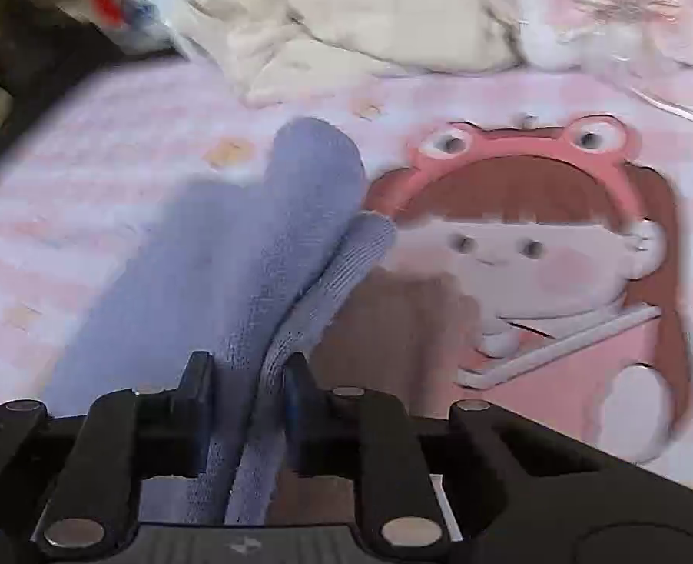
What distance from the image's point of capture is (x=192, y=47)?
572 mm

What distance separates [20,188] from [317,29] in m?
0.362

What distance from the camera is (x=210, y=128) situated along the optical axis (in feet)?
1.535

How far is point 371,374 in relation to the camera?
0.251 m

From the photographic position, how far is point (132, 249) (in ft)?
1.279

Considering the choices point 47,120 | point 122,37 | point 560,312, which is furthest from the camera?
point 122,37

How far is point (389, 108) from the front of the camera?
0.396 m

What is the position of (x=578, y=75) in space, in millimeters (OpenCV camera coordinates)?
(163, -133, 349)

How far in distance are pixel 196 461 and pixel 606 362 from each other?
192 mm

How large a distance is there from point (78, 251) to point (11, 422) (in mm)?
375

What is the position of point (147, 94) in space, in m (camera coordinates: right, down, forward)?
(-0.214, -0.204, 0.574)

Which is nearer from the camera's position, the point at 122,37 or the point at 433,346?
the point at 433,346

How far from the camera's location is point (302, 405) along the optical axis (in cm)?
10.2

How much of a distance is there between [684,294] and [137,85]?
1.941ft

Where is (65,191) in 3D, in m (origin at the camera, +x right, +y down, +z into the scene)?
(-0.264, -0.083, 0.490)

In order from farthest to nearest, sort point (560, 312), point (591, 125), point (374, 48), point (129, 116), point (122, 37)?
1. point (122, 37)
2. point (129, 116)
3. point (374, 48)
4. point (591, 125)
5. point (560, 312)

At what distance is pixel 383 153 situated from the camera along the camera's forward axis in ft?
1.196

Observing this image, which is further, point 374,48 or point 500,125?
point 374,48

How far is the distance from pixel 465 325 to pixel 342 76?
25.1cm

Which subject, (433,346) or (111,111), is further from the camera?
(111,111)

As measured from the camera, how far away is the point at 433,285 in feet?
0.924

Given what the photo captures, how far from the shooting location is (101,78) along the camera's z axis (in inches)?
26.56

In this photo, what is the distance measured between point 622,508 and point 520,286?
0.211m
